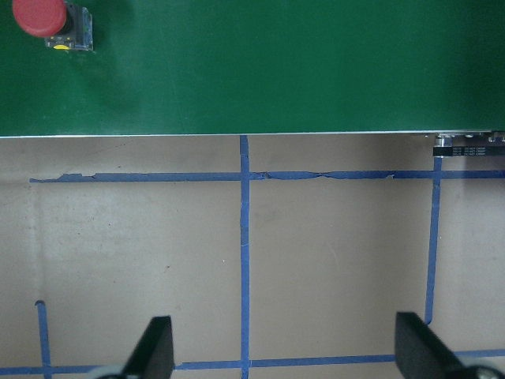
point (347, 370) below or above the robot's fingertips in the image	below
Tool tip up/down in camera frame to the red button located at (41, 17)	up
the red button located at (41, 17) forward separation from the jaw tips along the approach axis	144 millimeters
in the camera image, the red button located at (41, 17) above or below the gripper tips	above
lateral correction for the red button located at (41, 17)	left: 178 millimeters
